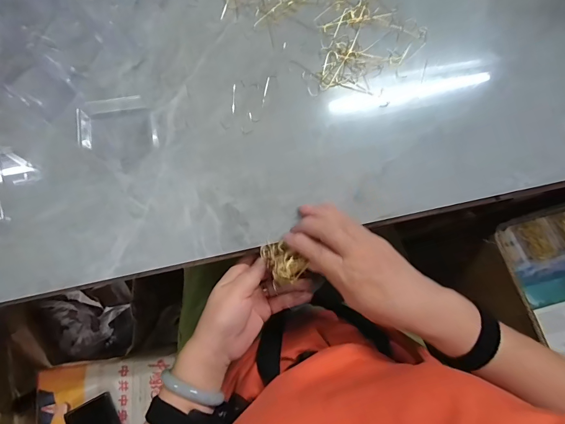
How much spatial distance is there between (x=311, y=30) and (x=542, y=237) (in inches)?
23.41

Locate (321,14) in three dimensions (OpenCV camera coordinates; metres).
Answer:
(0.048, -0.246, 0.418)

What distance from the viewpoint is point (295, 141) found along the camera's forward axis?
38.3 centimetres

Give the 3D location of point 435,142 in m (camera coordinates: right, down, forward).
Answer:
(0.176, -0.080, 0.397)

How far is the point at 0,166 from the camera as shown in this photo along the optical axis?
0.355 metres

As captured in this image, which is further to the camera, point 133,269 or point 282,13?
point 282,13

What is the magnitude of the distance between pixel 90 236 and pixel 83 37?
246mm

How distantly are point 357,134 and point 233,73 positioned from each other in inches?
6.45

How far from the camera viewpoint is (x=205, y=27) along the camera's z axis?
405 millimetres

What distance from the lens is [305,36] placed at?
0.410 meters

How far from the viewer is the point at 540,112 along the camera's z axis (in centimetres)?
40.4

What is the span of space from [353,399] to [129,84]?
1.317ft

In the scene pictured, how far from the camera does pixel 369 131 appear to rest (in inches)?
15.60

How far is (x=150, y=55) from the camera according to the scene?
0.395m

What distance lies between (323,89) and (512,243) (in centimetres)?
51.4

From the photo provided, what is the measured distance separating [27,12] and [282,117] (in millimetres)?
331

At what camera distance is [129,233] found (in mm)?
352

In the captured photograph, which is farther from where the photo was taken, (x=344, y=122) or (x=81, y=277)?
(x=344, y=122)

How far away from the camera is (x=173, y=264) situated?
0.350 meters

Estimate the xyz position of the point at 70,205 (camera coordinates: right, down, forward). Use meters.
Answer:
(-0.235, -0.007, 0.355)

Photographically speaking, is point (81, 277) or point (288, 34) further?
point (288, 34)
